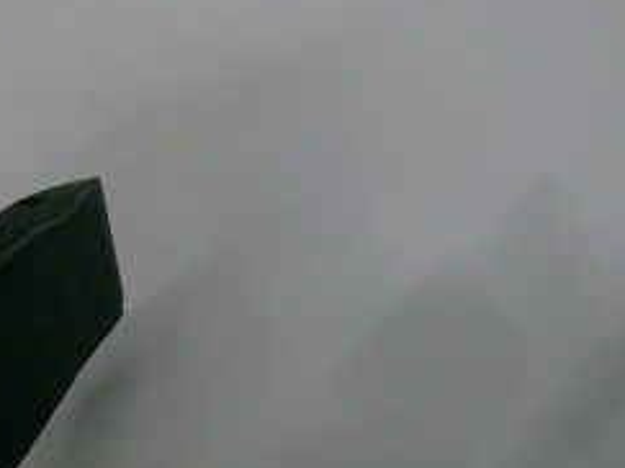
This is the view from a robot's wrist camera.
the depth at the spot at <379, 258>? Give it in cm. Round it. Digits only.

12

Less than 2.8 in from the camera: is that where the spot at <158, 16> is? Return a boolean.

False

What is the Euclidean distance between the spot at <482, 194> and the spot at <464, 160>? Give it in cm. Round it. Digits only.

1

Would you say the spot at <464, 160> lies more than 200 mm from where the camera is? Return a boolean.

False

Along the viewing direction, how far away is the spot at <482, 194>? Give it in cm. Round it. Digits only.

13

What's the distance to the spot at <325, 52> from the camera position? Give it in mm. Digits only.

144

